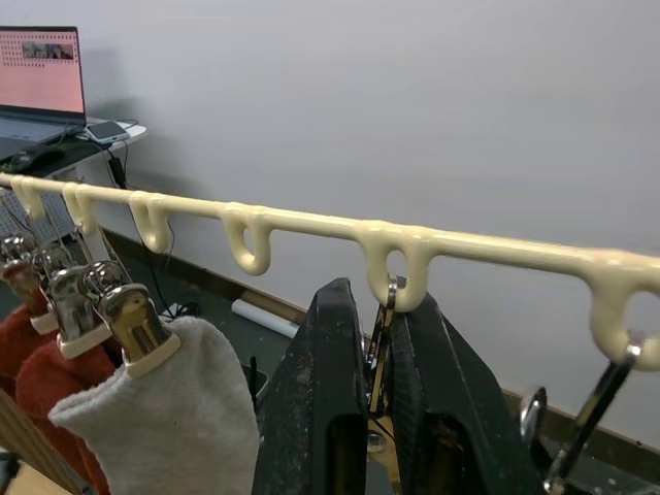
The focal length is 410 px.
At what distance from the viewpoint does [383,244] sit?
79 millimetres

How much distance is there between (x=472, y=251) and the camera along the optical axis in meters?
0.073

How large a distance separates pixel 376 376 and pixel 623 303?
0.046 meters

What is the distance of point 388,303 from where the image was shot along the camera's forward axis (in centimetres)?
8.1

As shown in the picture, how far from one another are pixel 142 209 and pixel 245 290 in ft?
4.006

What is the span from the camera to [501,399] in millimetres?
65

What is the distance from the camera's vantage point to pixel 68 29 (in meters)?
0.995

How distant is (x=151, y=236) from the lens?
107 mm

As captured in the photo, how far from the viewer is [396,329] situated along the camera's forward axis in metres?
0.078

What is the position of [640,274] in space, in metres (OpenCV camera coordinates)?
(0.050, 0.005, 0.065)

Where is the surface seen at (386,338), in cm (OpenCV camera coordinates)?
(1.1, 1.9, 8.1)

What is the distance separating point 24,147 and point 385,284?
1137 millimetres

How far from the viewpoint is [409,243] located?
3.01 inches

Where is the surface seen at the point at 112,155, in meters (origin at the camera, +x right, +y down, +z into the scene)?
(-0.534, -0.216, 0.982)

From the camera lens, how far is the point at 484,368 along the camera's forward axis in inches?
2.68
